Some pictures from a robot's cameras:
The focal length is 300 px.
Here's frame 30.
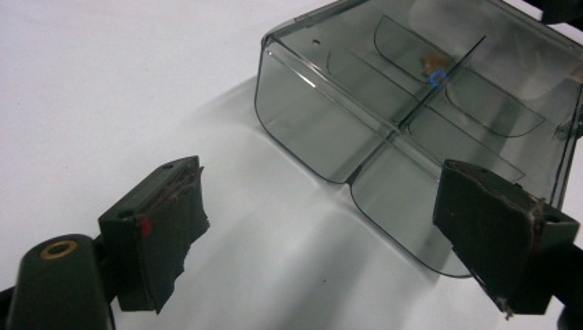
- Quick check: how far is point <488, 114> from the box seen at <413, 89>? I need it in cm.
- 5.6 cm
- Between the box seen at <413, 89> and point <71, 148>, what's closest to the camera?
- Point <71, 148>
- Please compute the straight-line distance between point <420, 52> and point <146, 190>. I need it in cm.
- 22.5 cm
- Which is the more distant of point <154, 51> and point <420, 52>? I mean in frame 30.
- Point <420, 52>
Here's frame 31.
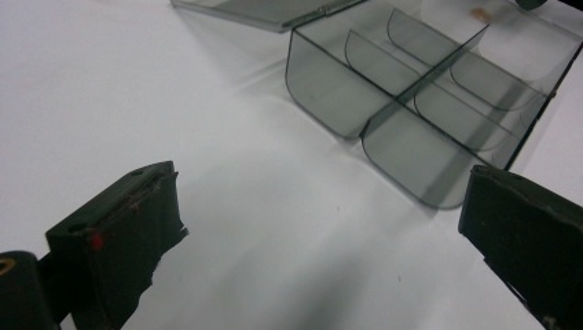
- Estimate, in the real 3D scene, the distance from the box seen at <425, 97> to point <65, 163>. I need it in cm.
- 21.8 cm
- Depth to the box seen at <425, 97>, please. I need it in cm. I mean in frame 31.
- 20.8 cm
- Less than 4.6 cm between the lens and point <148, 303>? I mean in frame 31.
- No
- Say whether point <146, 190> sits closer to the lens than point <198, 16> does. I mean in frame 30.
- Yes
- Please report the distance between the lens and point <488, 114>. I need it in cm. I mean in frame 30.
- 20.3 cm
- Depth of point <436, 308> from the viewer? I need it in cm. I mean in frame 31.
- 12.8 cm
